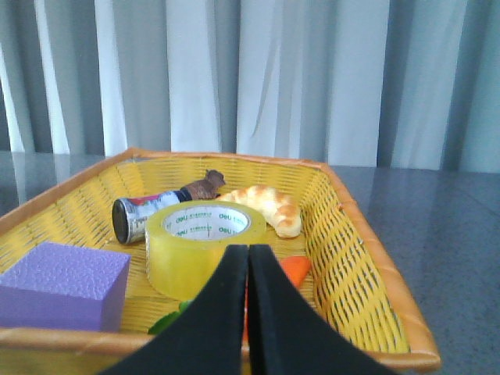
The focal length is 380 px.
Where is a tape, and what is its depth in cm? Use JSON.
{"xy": [174, 244], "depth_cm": 31.1}
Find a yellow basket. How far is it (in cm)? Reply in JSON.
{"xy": [355, 285], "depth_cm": 27.2}
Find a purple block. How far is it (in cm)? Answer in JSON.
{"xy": [65, 287], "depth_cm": 21.8}
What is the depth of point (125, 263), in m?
0.251
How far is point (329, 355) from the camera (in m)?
0.061
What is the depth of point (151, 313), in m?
0.306
